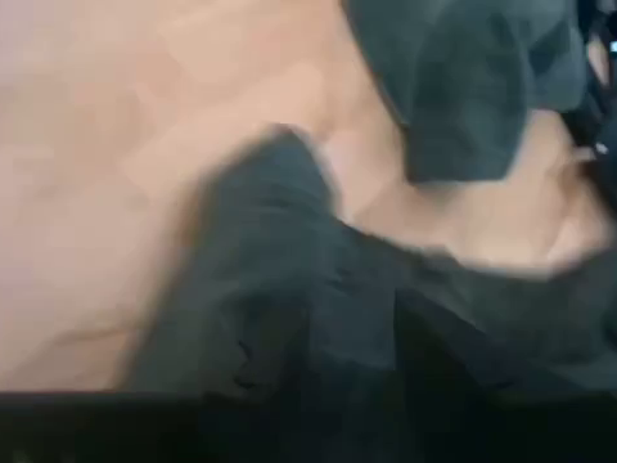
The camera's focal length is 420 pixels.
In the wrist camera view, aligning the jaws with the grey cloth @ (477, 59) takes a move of 8 cm right and 7 cm up.
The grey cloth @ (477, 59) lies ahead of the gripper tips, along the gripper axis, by 17 cm.
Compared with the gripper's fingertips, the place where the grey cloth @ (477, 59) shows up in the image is higher.
